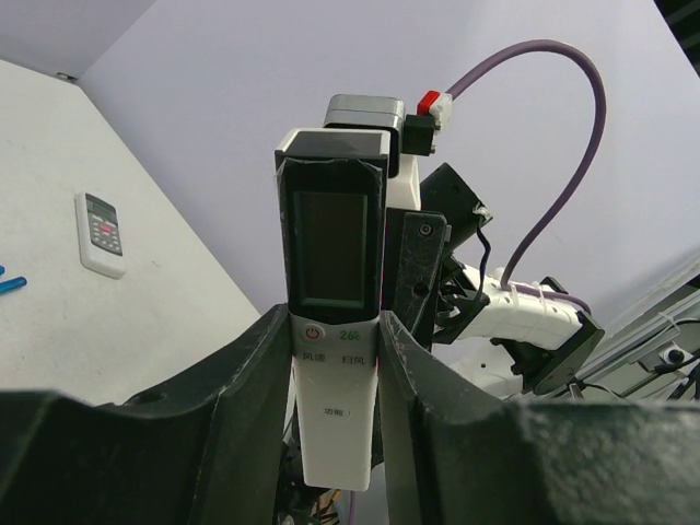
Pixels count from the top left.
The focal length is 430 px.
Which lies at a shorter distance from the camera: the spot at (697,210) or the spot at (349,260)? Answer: spot at (349,260)
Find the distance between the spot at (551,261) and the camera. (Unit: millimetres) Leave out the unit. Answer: 824
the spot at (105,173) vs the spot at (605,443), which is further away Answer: spot at (105,173)
